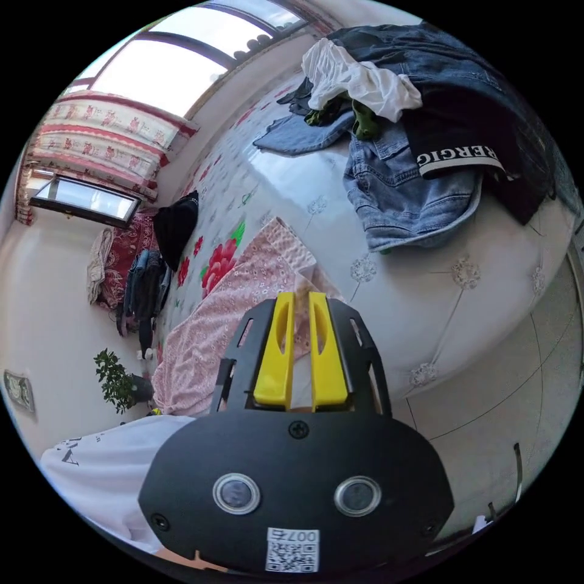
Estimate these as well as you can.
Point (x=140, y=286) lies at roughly 79 cm from the camera.
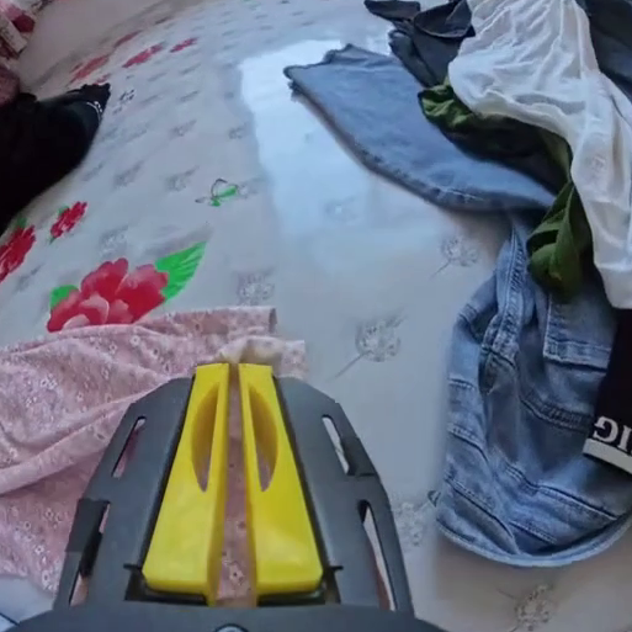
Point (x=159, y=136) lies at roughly 60 cm from the camera.
